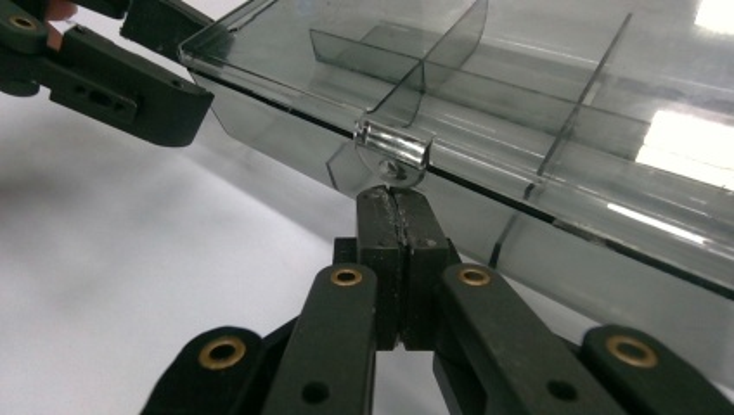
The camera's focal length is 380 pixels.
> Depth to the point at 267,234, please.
14.2 cm
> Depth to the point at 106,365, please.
12.1 cm
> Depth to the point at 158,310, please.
13.0 cm
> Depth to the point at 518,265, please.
8.9 cm
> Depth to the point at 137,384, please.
11.7 cm
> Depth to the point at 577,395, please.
4.5 cm
